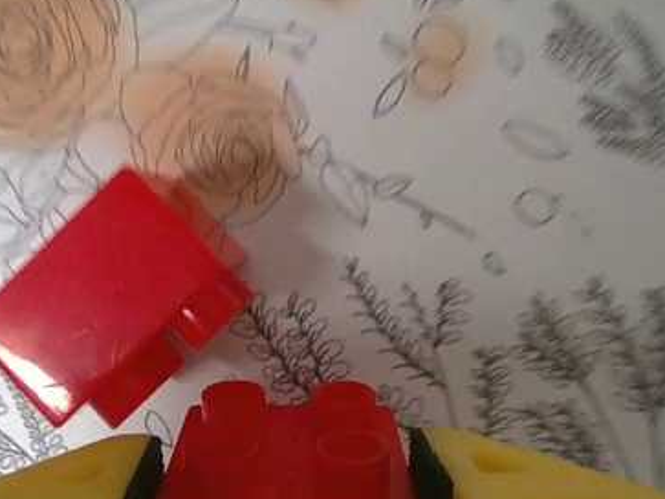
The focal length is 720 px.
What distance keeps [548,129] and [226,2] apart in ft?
0.20

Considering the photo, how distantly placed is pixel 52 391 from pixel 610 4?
0.11 meters

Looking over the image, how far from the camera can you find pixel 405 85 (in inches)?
4.83

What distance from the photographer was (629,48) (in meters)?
0.12

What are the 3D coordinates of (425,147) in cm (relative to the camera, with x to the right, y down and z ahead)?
(1.6, -1.8, 12.3)

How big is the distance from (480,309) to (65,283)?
0.07m

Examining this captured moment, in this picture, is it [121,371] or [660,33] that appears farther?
[660,33]

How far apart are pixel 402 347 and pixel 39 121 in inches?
2.96

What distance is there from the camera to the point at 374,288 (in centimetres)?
12.4

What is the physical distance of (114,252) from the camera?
93mm

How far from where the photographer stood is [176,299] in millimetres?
94

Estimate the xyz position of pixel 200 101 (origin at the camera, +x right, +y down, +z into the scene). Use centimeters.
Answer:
(-2.3, -2.6, 12.3)

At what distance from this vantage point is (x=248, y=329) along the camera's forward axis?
0.409ft

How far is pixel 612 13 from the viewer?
122mm

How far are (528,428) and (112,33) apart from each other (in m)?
0.10

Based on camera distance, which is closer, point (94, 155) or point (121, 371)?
point (121, 371)

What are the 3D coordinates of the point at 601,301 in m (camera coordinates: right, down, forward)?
(0.045, 0.008, 0.124)

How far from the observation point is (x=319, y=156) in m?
0.12

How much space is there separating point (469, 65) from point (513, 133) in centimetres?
1.4

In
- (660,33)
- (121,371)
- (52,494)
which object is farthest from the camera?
(660,33)

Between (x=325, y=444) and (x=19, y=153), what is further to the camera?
(x=19, y=153)

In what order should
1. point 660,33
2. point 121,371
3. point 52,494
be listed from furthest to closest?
1. point 660,33
2. point 121,371
3. point 52,494

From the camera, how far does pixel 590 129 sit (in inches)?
4.83
